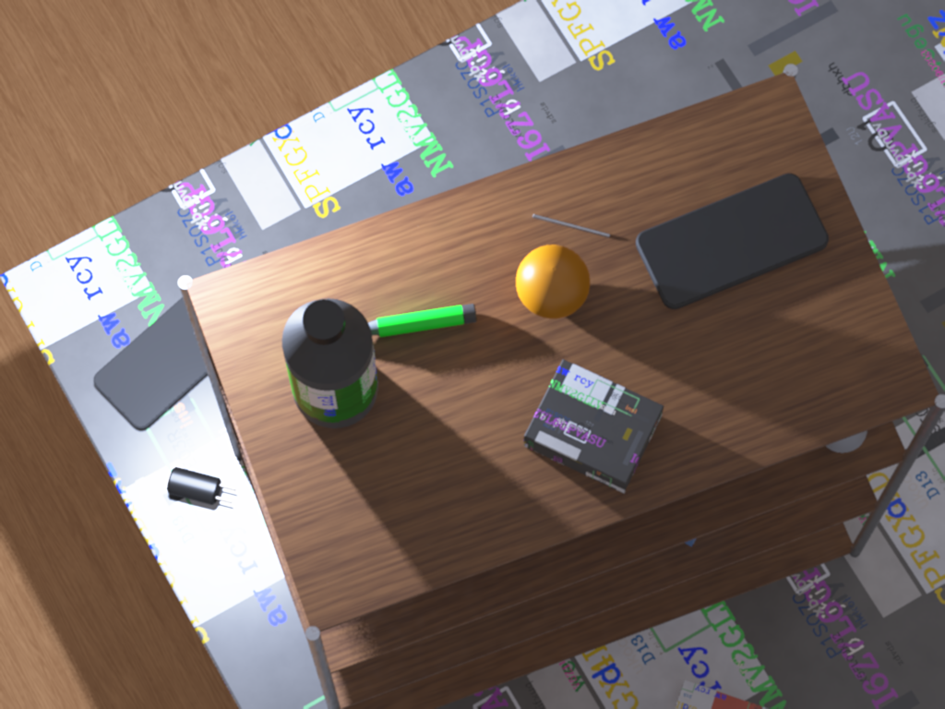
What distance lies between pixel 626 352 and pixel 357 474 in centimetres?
22.7

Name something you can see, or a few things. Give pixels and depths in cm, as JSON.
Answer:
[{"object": "ball", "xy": [553, 282], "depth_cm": 192.5}, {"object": "phone", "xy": [154, 369], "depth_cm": 245.3}]

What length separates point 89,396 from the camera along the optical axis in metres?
2.453

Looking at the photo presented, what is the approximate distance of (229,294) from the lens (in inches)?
77.99

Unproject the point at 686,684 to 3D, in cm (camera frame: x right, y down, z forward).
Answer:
(19.6, 30.3, 234.0)

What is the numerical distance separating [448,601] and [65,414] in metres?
1.193

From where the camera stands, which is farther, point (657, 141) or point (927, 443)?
point (927, 443)

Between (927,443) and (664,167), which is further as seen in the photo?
(927,443)

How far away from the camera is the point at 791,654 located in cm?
237.3

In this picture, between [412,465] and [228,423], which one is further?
[228,423]

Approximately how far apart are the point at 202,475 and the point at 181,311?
0.171m

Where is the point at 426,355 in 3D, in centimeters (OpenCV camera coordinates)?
(-3.5, 0.1, 196.5)

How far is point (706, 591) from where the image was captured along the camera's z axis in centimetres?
238.7

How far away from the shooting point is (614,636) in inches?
93.43

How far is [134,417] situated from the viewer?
95.99 inches

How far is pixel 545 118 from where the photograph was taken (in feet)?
8.348

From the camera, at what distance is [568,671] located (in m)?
2.368

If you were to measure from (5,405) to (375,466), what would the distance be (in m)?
1.315
